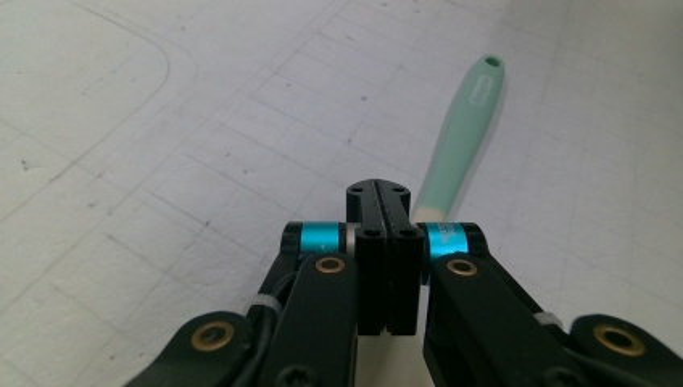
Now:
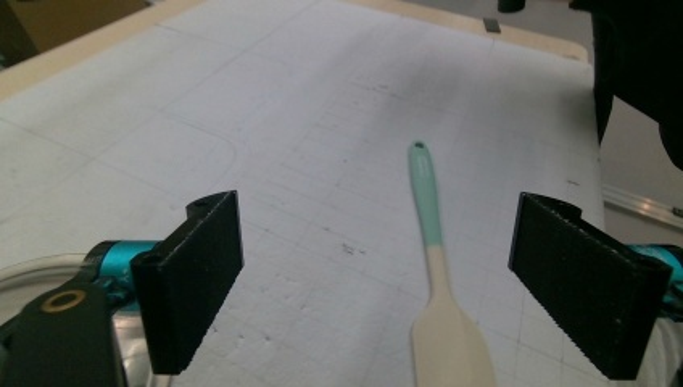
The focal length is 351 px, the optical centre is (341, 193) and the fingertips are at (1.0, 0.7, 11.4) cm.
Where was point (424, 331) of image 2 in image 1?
out of view
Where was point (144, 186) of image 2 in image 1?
out of view
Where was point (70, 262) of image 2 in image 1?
out of view
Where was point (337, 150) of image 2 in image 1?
[352, 79]
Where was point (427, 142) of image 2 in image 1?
[504, 59]
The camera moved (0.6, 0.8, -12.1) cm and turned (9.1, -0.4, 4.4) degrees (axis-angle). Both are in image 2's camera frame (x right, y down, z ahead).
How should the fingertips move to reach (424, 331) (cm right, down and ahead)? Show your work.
Same point in image 1: out of view, so can't triangulate
Depth by eye ≈ 19.8 cm
Right of the camera = (x − centre x) × depth / focal length = (424 − 341) × 19.8 / 351 = 4.7 cm
Down from the camera = (y − centre y) × depth / focal length = (331 − 193) × 19.8 / 351 = 7.8 cm
From the fingertips = (right, down, depth) − fingertips = (4.7, 7.8, 19.8) − (1.0, 0.7, 11.4) = (3.7, 7.1, 8.4) cm
Between the fingers? no
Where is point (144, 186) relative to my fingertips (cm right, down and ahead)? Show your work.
Same point in image 1: out of view, so can't triangulate
Depth by eye ≈ 25.7 cm
Right of the camera ≈ -14.6 cm
Down from the camera ≈ -0.5 cm
From the fingertips = (right, down, depth) − fingertips = (-14.6, -0.5, 25.7) − (1.0, 0.7, 11.4) = (-15.6, -1.2, 14.3) cm
Between the fingers? no
